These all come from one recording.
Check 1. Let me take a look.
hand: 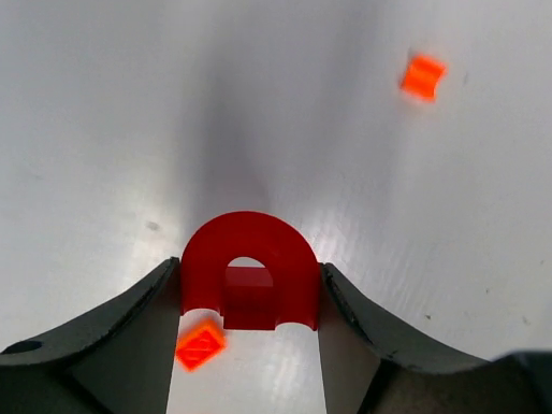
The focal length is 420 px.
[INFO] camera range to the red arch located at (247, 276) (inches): 5.6
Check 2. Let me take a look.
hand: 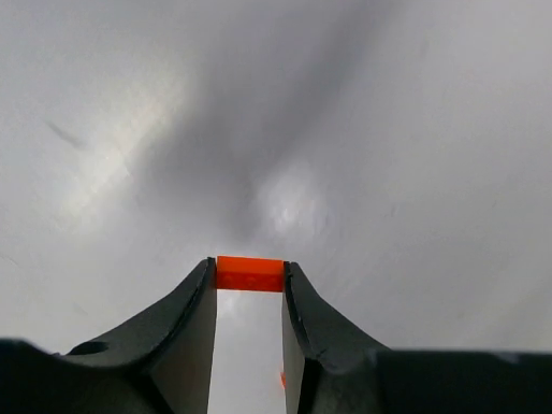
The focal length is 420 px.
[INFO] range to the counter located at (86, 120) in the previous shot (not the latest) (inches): 7.7
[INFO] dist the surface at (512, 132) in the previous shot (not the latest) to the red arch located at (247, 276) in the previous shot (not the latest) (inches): 6.4
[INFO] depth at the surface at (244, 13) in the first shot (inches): 7.7
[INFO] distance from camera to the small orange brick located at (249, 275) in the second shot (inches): 5.6
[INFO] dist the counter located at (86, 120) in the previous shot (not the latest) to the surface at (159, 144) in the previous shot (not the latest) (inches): 1.4
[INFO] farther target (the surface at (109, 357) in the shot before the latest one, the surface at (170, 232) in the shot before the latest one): surface at (170, 232) in the shot before the latest one
